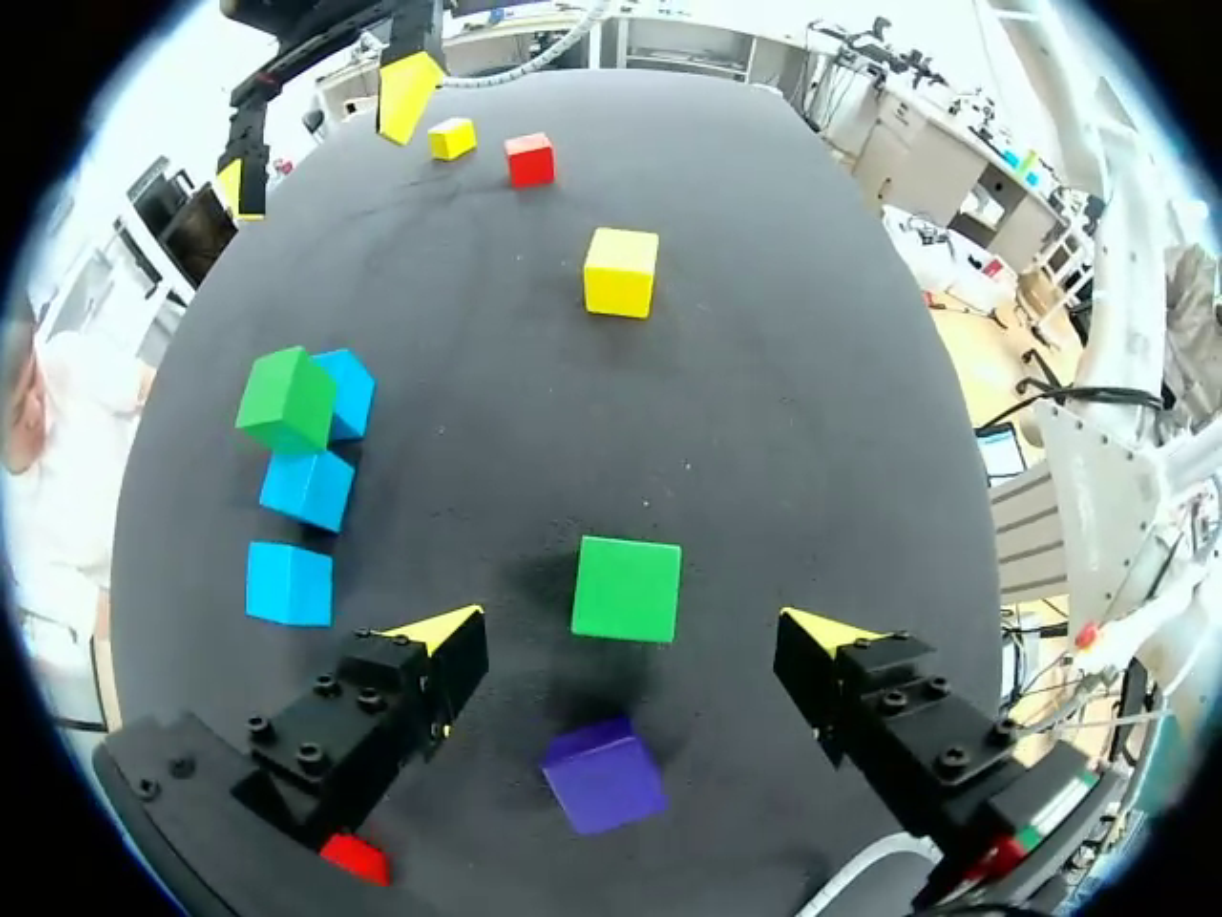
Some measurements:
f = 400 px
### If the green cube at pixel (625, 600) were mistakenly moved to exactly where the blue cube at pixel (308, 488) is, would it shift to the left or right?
Left.

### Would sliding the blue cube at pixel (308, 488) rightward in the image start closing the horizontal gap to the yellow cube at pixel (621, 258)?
Yes.

